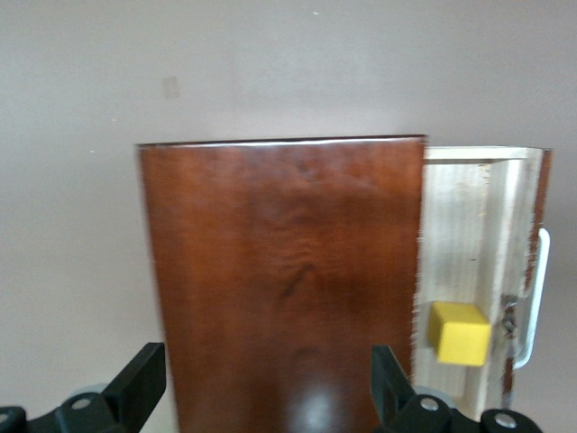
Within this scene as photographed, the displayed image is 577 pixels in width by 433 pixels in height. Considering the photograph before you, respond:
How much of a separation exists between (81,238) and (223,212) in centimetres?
39.9

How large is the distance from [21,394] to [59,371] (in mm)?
113

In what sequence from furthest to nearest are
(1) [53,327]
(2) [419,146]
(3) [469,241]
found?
(1) [53,327], (3) [469,241], (2) [419,146]

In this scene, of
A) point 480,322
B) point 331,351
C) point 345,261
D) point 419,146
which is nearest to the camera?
point 419,146

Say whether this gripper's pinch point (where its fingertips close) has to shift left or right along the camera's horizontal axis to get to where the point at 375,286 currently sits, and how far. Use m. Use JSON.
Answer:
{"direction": "right", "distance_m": 0.088}

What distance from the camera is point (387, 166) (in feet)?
0.962

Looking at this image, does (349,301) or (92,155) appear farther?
(92,155)

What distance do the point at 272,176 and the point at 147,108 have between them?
12.52 inches

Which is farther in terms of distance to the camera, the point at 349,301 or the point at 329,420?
the point at 329,420

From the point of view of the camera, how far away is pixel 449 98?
1.525 feet

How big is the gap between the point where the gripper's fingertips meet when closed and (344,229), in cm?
16.7

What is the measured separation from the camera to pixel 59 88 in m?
0.528

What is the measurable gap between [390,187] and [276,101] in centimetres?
26.3

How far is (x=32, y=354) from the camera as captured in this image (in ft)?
2.176

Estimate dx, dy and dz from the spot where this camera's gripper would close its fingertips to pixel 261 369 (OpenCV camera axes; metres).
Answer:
(-0.021, 0.091, 0.193)

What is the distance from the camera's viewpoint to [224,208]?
1.047 ft

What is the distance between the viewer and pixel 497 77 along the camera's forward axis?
0.451 meters

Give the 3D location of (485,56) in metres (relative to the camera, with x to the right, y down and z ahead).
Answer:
(0.251, -0.212, 0.447)

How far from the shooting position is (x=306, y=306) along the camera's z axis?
33.4cm

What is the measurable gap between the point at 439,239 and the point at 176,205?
29.3 cm

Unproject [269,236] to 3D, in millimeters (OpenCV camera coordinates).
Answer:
(-20, 15, 321)

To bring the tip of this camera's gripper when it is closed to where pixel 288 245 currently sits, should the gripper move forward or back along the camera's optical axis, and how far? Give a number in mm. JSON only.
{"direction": "forward", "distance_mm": 156}

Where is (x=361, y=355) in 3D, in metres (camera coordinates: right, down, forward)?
(0.069, 0.132, 0.341)

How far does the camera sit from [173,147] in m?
0.312

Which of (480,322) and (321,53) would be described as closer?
(480,322)

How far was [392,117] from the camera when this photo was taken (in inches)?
18.87

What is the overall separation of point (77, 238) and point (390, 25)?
1.919 feet
